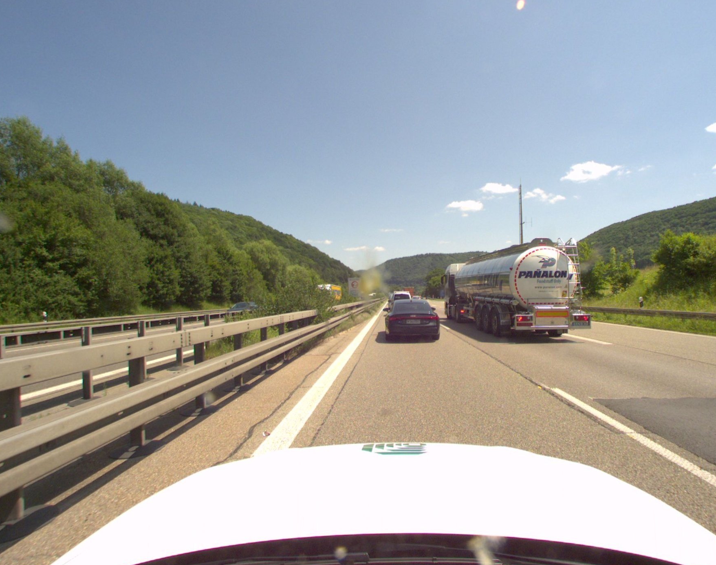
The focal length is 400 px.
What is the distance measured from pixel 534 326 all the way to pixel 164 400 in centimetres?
1277

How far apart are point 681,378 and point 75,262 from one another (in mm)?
35913

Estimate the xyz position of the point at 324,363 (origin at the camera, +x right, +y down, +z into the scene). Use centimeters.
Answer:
(-75, 185, 912)

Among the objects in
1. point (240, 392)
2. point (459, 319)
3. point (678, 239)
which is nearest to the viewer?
point (240, 392)

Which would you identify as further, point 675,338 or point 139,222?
point 139,222

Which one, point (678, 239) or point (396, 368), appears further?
point (678, 239)

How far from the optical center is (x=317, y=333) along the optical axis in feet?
38.0

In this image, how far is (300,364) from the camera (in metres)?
9.09

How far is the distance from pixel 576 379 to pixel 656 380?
51.3 inches

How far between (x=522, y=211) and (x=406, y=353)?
60.4 metres

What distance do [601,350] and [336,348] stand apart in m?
7.38

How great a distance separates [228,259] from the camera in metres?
62.1

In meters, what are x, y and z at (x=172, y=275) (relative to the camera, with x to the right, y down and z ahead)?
(-19.30, -0.69, 43.42)

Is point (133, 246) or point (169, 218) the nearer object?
point (133, 246)

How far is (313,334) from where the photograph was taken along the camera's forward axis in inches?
438

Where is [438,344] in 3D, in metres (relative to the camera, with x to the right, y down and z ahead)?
(2.59, 1.94, 12.29)

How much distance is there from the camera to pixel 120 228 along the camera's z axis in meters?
37.9

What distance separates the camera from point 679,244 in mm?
22719

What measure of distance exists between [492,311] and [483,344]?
298 centimetres

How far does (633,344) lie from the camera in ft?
36.7

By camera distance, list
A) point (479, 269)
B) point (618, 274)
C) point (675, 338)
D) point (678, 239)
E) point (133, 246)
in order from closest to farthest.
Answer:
point (675, 338) < point (479, 269) < point (678, 239) < point (618, 274) < point (133, 246)

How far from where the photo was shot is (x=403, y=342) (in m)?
13.0

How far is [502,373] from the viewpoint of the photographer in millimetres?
7387
